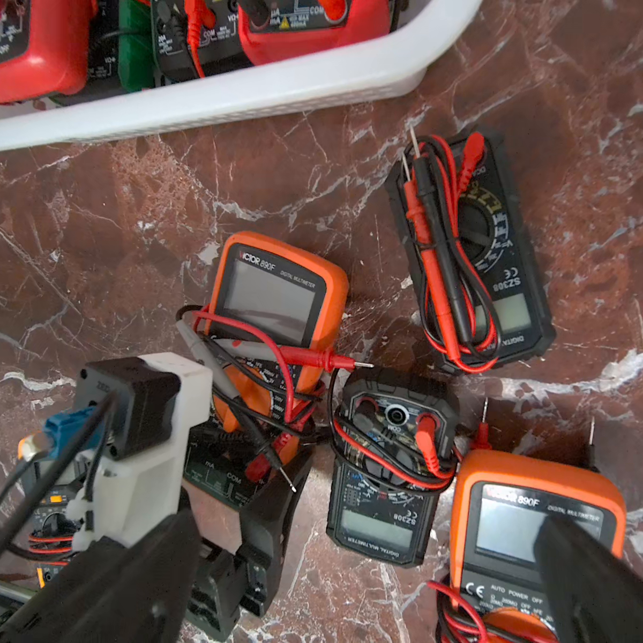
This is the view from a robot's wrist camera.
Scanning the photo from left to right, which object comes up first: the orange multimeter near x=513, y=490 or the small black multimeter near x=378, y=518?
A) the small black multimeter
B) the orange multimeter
A
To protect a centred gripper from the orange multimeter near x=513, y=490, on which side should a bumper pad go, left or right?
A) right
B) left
A
